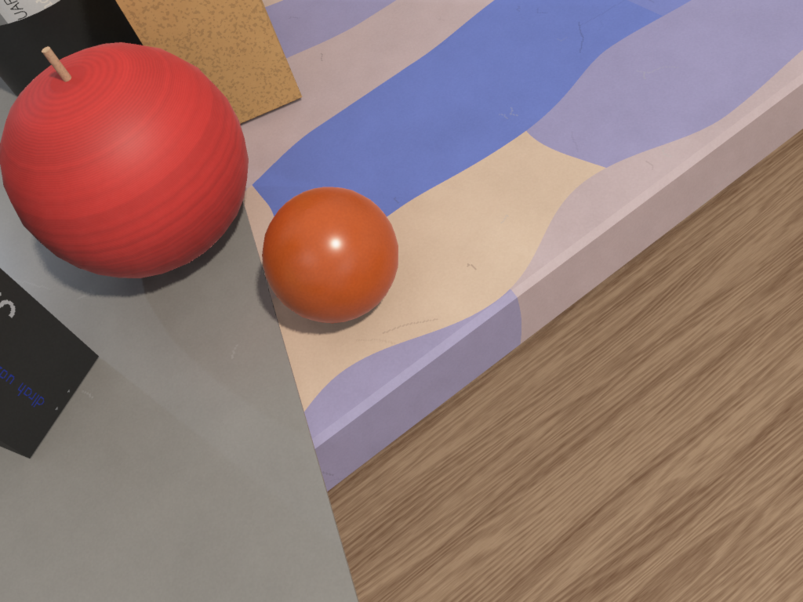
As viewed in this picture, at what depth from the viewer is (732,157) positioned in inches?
9.79

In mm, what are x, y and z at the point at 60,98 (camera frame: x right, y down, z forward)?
(-96, -57, 212)

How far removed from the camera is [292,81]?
11.40 inches

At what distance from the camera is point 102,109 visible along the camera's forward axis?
0.687 feet

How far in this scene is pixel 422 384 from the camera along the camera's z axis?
0.225 meters

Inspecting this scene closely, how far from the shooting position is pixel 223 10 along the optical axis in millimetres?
260

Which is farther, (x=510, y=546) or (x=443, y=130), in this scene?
(x=510, y=546)

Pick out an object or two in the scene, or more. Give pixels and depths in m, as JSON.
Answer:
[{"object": "ball", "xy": [330, 255], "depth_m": 0.203}]

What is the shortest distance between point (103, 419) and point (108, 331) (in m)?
0.034

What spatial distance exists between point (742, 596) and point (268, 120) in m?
0.698

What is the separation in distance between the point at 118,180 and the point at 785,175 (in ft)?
3.316

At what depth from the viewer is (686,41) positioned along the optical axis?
26.6 centimetres

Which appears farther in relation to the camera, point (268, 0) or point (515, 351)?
point (515, 351)

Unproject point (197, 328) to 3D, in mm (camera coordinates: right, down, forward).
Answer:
(-66, 9, 244)

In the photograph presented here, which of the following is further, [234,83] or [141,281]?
[234,83]

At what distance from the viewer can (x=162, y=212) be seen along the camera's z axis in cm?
21.8

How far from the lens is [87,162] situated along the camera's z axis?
0.682 ft

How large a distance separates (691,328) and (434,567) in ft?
1.374
